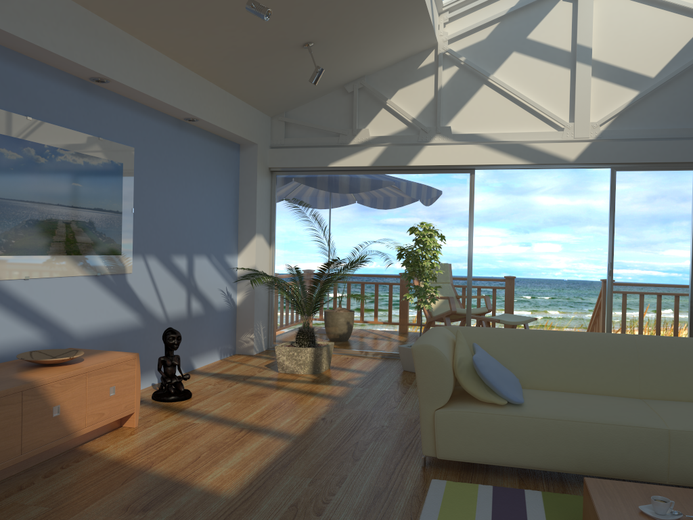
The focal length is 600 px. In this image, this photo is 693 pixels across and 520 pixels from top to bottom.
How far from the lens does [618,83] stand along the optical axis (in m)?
5.74

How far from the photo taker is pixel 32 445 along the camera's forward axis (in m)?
2.87

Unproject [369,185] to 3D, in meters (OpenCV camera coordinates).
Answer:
(0.24, -0.79, 6.38)

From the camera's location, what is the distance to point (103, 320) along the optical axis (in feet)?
13.8

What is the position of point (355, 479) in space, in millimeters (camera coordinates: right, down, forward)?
(45, 1075, 2947)

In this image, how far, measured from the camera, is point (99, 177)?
4.11 m

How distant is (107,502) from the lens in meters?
2.62

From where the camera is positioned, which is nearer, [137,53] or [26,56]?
[26,56]

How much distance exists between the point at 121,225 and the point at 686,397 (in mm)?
3802

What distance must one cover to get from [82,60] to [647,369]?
378 centimetres

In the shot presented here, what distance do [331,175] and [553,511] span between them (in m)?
4.50

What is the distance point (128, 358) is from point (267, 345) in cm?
311

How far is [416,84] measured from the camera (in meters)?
6.22

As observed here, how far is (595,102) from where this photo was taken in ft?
19.0

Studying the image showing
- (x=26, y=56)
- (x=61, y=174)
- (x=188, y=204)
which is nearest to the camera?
(x=26, y=56)

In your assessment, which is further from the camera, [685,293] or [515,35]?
[515,35]

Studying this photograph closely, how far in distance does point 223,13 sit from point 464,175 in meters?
2.95

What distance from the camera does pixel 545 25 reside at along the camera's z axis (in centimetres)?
590

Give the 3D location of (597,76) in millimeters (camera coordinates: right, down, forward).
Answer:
(2422, -1764, 5782)

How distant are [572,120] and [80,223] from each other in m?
4.52

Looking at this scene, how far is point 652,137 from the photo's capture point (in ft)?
18.4

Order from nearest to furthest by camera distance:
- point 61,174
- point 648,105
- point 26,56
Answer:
1. point 26,56
2. point 61,174
3. point 648,105

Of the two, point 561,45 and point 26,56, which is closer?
point 26,56
